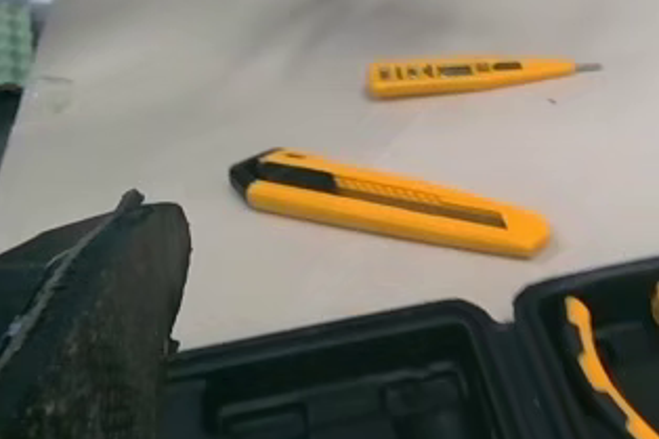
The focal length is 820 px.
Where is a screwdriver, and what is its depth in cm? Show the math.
Pixel: (393, 78)
Edge pixels: (367, 79), (583, 72)
Span in the image = sqrt((583 - 367)^2 + (79 - 72)^2) = 216 px
Actual span: about 10.9 cm
Distance = focal length * actual span / span in the image = 820 * 10.9 / 216 = 41.4 cm
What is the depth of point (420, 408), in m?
0.253
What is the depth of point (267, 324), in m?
0.297
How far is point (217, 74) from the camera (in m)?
0.426
